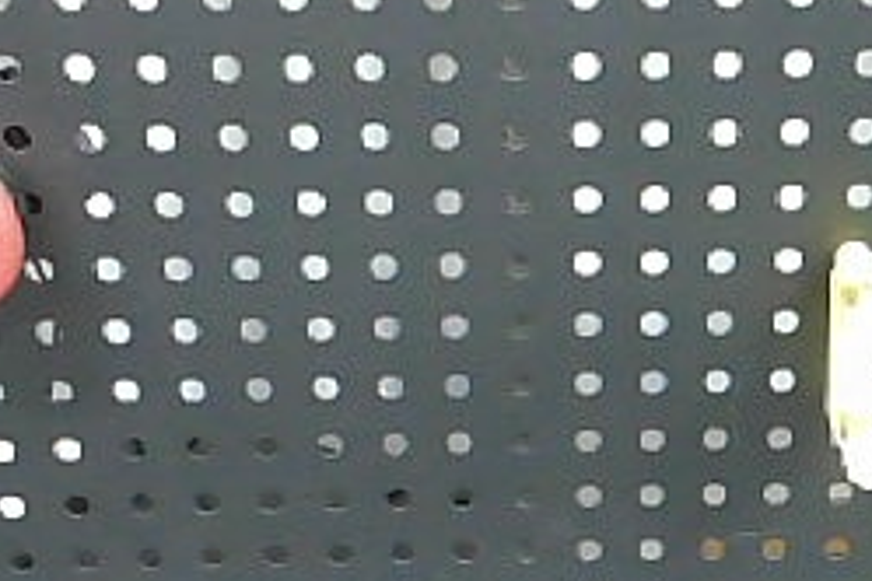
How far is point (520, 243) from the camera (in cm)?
40.2
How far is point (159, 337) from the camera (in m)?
0.41
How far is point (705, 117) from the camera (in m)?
0.39
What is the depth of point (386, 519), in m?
0.43
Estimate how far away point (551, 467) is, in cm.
42.9
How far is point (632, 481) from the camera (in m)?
0.43
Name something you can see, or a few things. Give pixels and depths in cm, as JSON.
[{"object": "black perforated pegboard", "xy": [295, 397], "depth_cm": 41.6}]
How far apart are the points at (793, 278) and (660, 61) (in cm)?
6.1
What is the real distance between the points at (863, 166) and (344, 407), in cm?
13.6
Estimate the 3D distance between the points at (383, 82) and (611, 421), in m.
0.10
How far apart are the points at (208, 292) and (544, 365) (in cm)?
8.1
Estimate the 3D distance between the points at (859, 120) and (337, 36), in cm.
11.7
